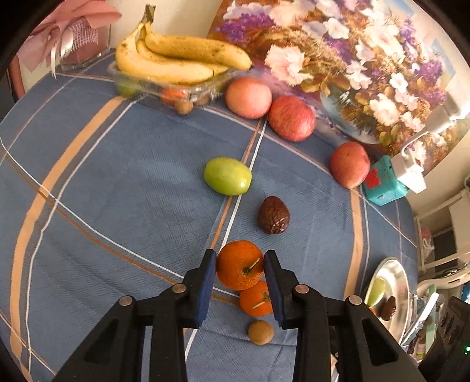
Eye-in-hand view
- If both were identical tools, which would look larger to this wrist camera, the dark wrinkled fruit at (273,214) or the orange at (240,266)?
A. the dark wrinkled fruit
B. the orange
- B
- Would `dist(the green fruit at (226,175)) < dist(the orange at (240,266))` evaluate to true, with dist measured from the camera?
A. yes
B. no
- B
